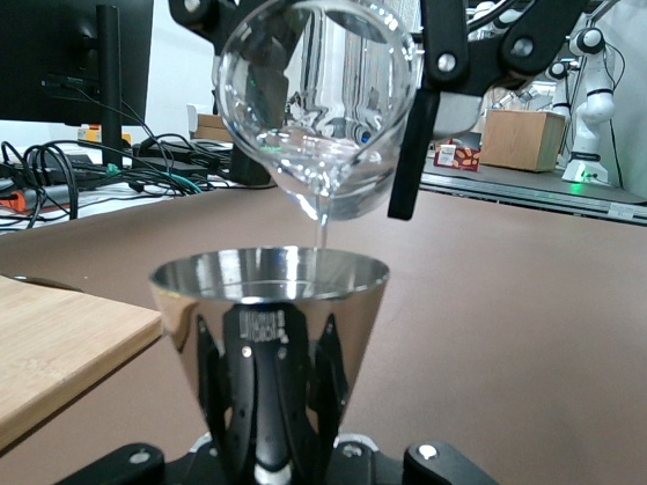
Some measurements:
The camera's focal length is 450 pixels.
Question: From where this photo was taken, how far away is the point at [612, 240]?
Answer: approx. 88.8 cm

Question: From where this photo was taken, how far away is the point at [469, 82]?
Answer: approx. 15.4 cm

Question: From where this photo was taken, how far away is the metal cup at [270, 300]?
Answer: approx. 7.4 cm

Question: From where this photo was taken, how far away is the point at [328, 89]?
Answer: approx. 15.3 cm

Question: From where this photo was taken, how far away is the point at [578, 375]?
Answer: approx. 34.2 cm

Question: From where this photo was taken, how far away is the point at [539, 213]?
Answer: approx. 112.1 cm

